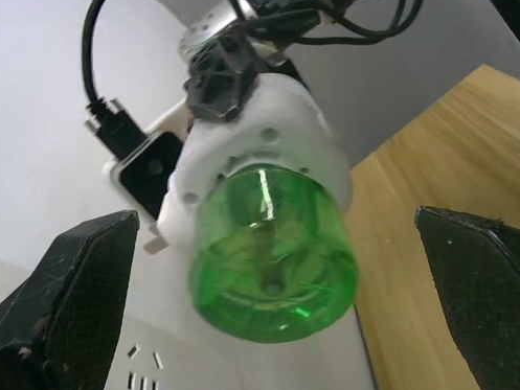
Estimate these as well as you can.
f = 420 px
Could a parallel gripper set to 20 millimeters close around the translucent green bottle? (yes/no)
No
